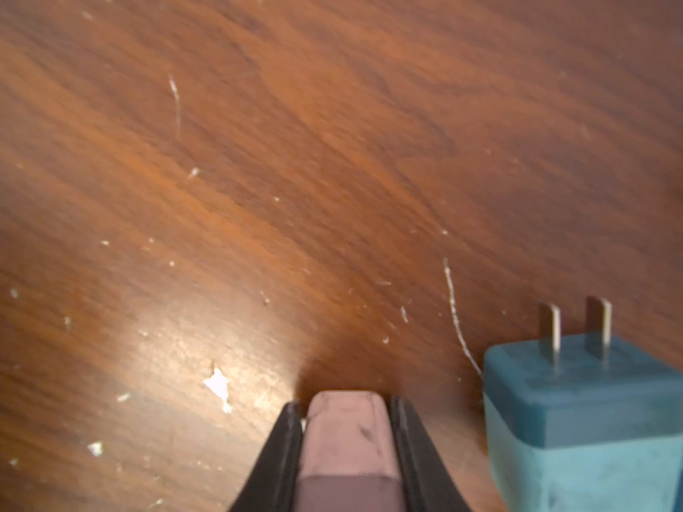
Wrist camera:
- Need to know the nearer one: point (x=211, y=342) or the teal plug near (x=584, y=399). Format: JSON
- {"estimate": "teal plug near (x=584, y=399)"}
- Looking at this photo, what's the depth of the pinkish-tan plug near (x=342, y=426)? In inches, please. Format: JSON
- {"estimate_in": 3}
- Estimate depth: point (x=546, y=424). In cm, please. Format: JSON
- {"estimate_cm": 7}
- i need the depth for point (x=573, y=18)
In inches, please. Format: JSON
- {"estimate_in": 3}
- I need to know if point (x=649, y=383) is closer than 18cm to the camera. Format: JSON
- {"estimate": true}
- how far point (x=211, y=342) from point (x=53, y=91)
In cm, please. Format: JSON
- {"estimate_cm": 8}
